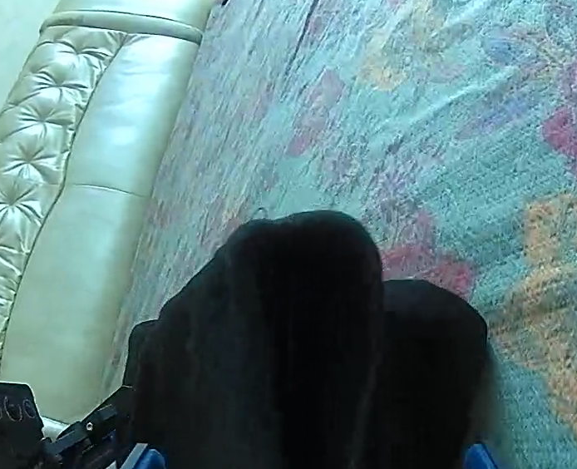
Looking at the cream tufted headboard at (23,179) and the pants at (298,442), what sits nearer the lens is the pants.
